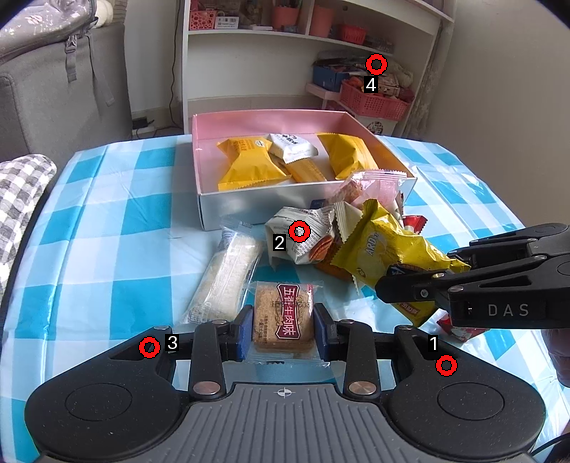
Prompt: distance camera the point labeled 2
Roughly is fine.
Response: 201 mm.

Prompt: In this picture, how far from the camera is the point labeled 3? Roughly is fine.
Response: 82 mm.

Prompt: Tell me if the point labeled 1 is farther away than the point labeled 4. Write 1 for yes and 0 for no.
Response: 0

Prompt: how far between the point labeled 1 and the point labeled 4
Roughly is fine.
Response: 1379 mm.

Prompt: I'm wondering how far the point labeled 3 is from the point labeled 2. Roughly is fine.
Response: 141 mm.

